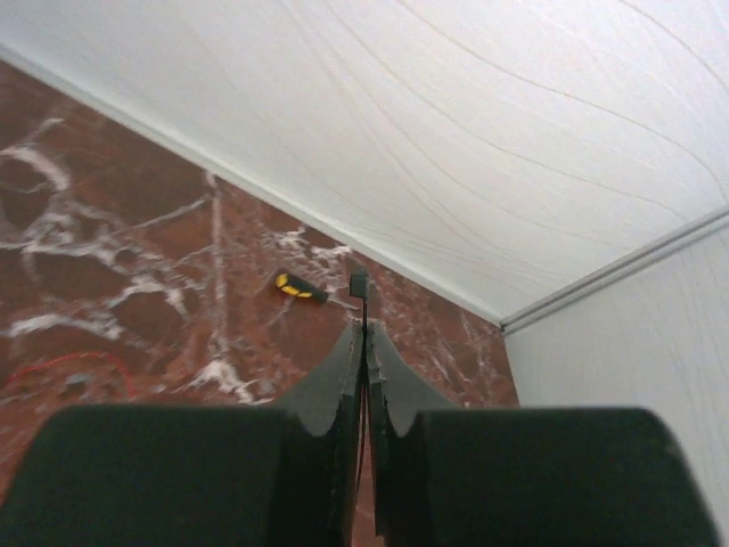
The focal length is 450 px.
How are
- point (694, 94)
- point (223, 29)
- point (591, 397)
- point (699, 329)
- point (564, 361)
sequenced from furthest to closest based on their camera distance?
point (564, 361)
point (591, 397)
point (699, 329)
point (694, 94)
point (223, 29)

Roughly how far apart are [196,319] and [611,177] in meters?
0.643

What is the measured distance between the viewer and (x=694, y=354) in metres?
0.738

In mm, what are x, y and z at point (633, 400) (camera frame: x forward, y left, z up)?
(783, -475, -223)

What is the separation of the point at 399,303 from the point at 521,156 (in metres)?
0.307

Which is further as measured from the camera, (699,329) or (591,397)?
(591,397)

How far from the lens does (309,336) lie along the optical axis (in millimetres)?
596

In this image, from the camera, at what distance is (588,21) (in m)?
0.506

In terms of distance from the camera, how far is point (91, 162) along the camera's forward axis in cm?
50.5

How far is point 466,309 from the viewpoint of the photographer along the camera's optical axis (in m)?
0.928

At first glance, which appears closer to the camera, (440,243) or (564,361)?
(440,243)

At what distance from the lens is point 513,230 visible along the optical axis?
0.790m

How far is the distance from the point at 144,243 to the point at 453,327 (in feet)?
1.866

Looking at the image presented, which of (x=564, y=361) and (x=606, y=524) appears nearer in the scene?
(x=606, y=524)

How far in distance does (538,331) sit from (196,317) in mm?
761

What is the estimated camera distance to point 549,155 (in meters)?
0.659

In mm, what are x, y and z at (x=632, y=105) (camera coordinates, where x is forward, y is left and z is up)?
(596, -360, 229)

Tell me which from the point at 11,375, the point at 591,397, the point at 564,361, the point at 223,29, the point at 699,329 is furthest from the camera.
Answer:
the point at 564,361

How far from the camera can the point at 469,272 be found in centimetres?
88.5

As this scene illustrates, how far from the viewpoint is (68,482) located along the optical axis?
33 millimetres

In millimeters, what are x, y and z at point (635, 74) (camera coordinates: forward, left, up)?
(561, -343, 255)

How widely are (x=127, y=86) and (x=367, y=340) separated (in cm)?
58.2

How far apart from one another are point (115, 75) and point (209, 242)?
233 mm
